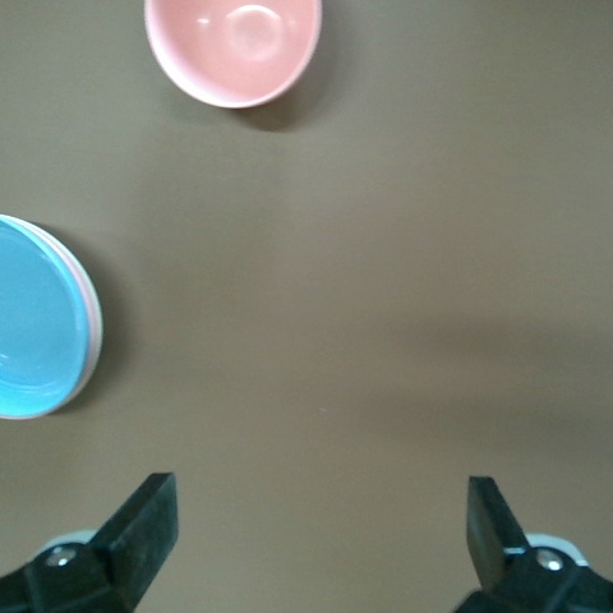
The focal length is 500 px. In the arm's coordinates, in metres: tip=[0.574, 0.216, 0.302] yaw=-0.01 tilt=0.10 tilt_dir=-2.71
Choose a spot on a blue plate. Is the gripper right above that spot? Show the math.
Blue plate: at (19, 350)
Going straight down, the gripper lands at: (373, 320)
Gap right in the image ≈ -0.342 m
Gap up in the image ≈ -0.025 m
Image right, in the arm's axes = (cos(yaw), sin(yaw)) = (cos(-0.01), sin(-0.01)) = (1.000, -0.010)
Image up, in the arm's axes = (-sin(yaw), cos(yaw)) = (0.010, 1.000)
Move = gap right × image right + gap up × image up = -0.342 × (1.000, -0.010) + (-0.025) × (0.010, 1.000) = (-0.342, -0.022) m
Goal = tip + move = (0.574, 0.216) + (-0.342, -0.022) = (0.232, 0.194) m
Distance to move = √((-0.342)² + (-0.022)²) = 0.343 m
Lined up (within 0.02 m)? 0.343 ≥ 0.02, so no
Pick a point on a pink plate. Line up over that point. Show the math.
Pink plate: at (233, 54)
Going straight down, the gripper lands at: (373, 320)
Gap right in the image ≈ -0.116 m
Gap up in the image ≈ 0.234 m
Image right, in the arm's axes = (cos(yaw), sin(yaw)) = (cos(-0.01), sin(-0.01)) = (1.000, -0.010)
Image up, in the arm's axes = (-sin(yaw), cos(yaw)) = (0.010, 1.000)
Move = gap right × image right + gap up × image up = -0.116 × (1.000, -0.010) + 0.234 × (0.010, 1.000) = (-0.114, 0.235) m
Goal = tip + move = (0.574, 0.216) + (-0.114, 0.235) = (0.460, 0.451) m
Distance to move = √((-0.114)² + 0.235²) = 0.261 m
Lined up before the move (within 0.02 m)? 0.261 ≥ 0.02, so no
